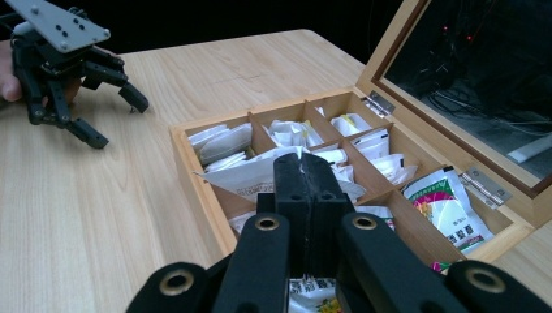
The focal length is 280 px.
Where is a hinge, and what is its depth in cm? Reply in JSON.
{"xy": [491, 193], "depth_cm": 24.7}
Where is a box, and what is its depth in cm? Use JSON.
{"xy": [508, 193], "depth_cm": 23.8}
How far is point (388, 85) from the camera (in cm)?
33.0
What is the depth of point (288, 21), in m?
1.461
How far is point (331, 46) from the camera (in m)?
0.621
